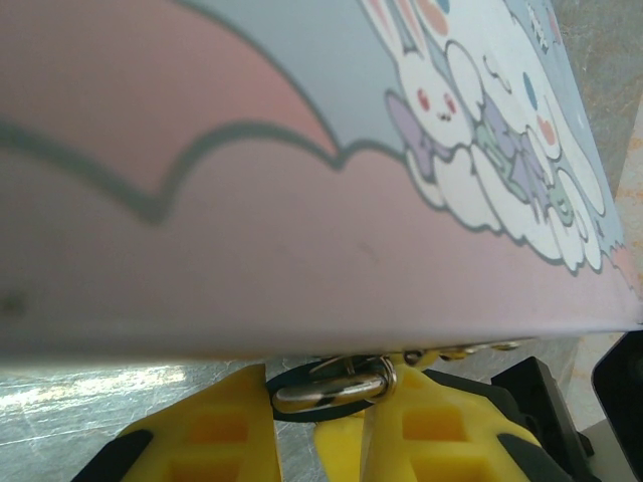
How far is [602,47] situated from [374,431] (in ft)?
1.543

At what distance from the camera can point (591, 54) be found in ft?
1.199

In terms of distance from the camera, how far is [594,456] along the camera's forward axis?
0.149 m

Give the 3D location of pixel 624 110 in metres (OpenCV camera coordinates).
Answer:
(0.369, -0.157, 0.469)

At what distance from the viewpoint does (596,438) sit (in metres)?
0.150

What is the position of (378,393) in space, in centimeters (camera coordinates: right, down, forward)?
(1.2, 2.8, 7.4)

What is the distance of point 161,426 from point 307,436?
0.164 meters

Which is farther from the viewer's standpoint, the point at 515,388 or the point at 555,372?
the point at 555,372

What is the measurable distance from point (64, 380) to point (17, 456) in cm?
2.6

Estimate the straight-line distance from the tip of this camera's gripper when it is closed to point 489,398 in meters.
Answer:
0.085

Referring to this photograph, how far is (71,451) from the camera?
133 millimetres

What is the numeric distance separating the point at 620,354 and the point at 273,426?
124 mm

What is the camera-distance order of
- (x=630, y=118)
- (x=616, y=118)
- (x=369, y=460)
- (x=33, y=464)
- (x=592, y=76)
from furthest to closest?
(x=630, y=118) → (x=616, y=118) → (x=592, y=76) → (x=33, y=464) → (x=369, y=460)

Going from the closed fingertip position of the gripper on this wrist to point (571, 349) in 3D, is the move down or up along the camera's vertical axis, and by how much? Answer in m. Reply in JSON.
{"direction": "down", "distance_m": 0.109}

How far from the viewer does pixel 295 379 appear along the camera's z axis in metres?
0.077

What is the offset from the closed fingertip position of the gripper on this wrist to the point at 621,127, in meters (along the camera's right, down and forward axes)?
(0.367, -0.174, 0.379)

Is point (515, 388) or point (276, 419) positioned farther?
point (515, 388)

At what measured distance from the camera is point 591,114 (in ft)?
1.310

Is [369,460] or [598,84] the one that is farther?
[598,84]

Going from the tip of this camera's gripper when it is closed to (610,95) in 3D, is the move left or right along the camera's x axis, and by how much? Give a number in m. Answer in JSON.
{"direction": "right", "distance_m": 0.318}

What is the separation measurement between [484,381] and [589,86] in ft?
0.981

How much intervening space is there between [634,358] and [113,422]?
17.6cm

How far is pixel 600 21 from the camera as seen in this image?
1.195 feet

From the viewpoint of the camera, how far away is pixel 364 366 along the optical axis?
0.249 ft

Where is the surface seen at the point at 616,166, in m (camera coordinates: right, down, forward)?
(0.377, -0.095, 0.492)

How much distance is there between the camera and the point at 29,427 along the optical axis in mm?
123

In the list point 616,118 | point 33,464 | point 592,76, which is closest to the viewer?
point 33,464
